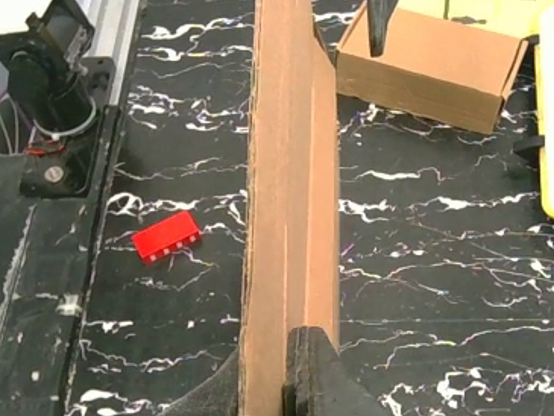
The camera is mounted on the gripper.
- breadth of the cardboard seen at (442,70): 10.5 cm.
- longest extent of the cardboard seen at (442,70): 17.9 cm.
- the cardboard seen at (442,70) z-depth: 60.7 cm.
- the small red block depth value: 55.9 cm.
